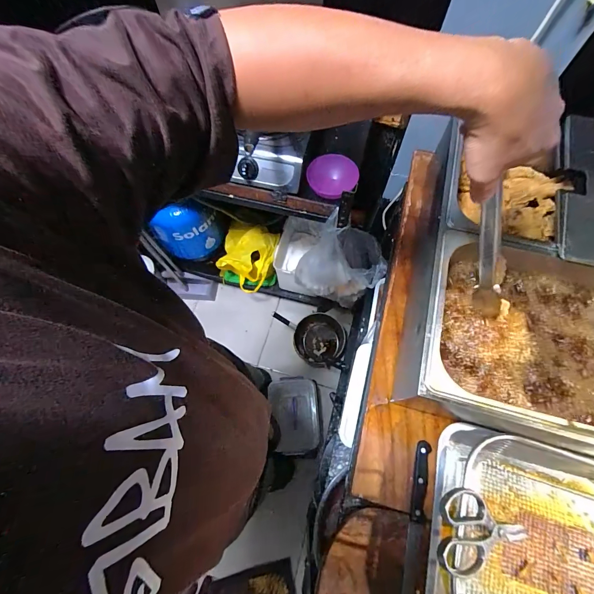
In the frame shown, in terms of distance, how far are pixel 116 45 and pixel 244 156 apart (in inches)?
26.09

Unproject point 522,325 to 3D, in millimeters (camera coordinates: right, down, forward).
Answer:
(357, 46, 503)

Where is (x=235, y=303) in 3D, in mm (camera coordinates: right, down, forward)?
(-328, 34, 1689)

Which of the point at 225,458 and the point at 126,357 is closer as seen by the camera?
the point at 126,357

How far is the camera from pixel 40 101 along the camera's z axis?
0.185 m

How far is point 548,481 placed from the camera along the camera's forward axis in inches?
20.35

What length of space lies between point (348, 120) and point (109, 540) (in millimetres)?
385

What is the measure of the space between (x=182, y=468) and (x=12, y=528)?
5.73 inches

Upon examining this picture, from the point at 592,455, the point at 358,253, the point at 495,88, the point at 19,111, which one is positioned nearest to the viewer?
the point at 19,111

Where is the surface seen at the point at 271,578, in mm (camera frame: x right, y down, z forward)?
(-99, 1094, 1233)

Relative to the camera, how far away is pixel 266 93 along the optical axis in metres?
0.260

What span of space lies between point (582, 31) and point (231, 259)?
3.597ft

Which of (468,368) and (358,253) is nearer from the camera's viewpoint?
(468,368)

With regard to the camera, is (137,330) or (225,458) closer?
(137,330)

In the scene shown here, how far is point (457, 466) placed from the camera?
53.1 cm

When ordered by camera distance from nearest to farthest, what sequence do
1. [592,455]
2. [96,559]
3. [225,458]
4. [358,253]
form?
[96,559] < [225,458] < [592,455] < [358,253]

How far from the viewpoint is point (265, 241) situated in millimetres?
1324

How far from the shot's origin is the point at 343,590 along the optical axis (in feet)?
1.532

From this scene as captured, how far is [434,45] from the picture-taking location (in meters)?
0.236

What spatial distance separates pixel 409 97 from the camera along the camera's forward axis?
250 millimetres

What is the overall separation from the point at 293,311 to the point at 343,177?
0.808m

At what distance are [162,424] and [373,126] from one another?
1132 millimetres

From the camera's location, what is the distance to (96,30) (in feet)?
0.703
